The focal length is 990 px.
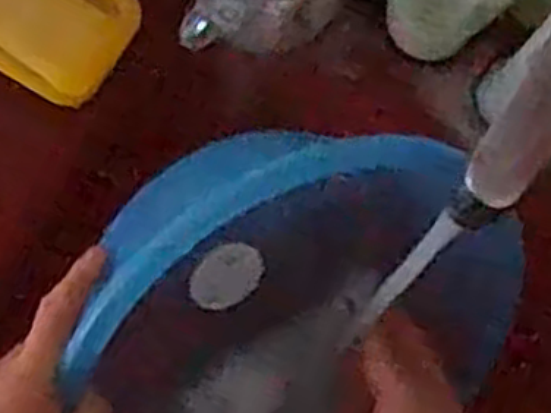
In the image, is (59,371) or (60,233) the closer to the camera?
(59,371)

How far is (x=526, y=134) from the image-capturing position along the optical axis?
1.576 feet

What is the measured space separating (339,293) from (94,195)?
0.553ft

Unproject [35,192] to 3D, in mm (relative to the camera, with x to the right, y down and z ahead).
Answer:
(-149, -9, 615)

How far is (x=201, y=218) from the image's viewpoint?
0.475m

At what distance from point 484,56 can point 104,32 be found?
0.805 feet

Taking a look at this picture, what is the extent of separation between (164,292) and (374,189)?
14.6 centimetres

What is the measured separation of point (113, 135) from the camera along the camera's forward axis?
62.7 cm

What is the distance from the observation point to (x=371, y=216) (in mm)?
629

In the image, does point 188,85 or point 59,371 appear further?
point 188,85

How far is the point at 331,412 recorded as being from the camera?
2.120 feet

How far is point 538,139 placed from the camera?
48.2cm

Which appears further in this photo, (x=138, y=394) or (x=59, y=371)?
(x=138, y=394)

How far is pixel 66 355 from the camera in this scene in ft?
1.539

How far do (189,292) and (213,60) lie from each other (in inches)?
5.96

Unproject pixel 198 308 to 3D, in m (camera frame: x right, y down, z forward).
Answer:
(-0.048, 0.064, 0.626)

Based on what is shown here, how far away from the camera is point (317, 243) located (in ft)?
2.080

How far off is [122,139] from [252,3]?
123 mm

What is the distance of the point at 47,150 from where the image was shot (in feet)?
2.006

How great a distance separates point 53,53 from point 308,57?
17.2 centimetres

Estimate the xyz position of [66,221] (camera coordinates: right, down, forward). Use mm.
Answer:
(-132, 10, 625)
